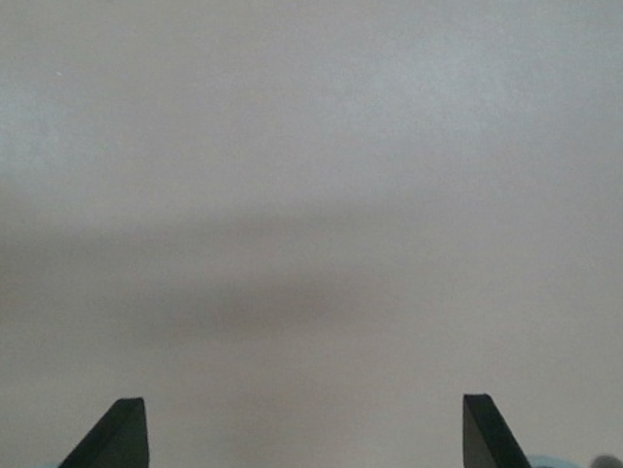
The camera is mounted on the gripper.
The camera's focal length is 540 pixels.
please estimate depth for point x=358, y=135 57.8 cm.
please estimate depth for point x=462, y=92 55.8 cm.
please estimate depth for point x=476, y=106 55.9 cm.
